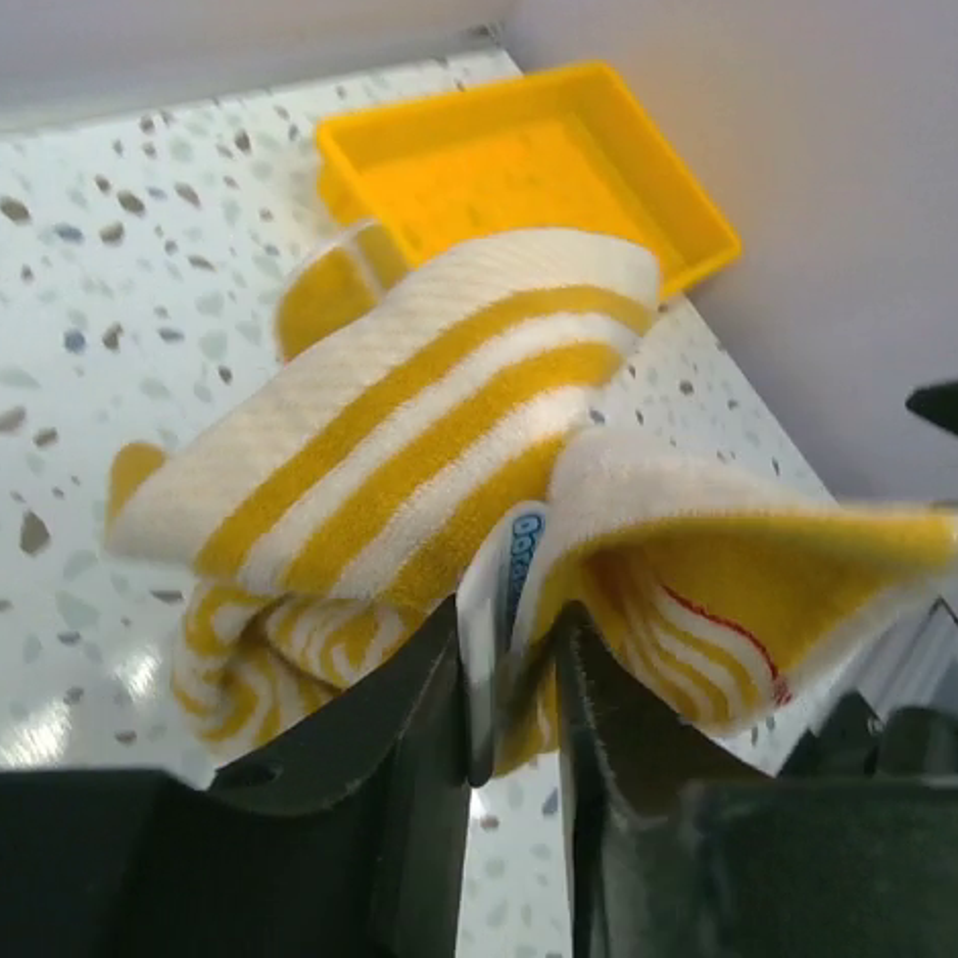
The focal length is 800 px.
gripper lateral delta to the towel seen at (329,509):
Left by 34 mm.
